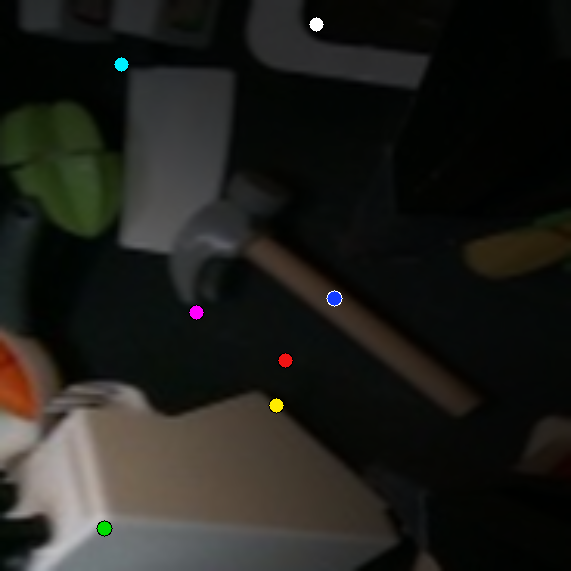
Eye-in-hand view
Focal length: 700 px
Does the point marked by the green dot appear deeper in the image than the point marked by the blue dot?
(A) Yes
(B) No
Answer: (B)
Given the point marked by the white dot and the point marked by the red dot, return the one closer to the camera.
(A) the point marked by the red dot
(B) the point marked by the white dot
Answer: (B)
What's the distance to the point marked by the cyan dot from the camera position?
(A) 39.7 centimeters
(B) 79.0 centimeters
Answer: (A)
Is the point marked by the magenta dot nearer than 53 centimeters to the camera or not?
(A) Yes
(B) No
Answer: (A)
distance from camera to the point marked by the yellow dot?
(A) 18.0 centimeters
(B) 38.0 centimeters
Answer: (B)
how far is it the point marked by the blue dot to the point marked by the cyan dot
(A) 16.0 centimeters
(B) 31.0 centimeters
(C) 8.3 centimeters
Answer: (A)
